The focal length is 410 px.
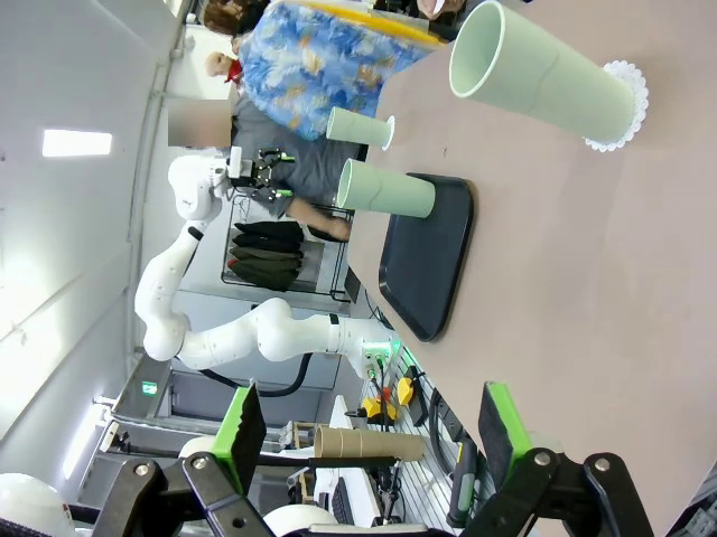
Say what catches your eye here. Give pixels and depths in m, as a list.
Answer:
- glaring ceiling light panel [76,142]: 2.439 m

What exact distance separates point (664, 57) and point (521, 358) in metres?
0.344

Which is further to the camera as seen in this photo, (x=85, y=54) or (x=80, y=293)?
(x=80, y=293)

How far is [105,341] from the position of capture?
3.581 meters

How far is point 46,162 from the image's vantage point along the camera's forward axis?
6.880ft

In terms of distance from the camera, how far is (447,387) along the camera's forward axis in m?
0.565

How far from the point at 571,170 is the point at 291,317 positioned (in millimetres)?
884

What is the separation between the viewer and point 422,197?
68.6 centimetres

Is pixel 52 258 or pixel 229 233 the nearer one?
pixel 52 258

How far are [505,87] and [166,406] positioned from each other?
5.591m

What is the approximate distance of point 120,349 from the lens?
400.4 cm

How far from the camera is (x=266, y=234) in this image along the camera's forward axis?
427.1 cm

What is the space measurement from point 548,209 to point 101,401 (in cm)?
418.2

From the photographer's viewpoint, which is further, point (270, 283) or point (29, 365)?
point (270, 283)

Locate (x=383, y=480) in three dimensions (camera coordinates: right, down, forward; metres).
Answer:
(0.060, 0.527, 0.996)

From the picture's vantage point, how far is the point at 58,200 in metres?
2.363

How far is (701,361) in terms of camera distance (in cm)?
21.0

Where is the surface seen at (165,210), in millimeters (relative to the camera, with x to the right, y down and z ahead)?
(-2207, -817, 4172)
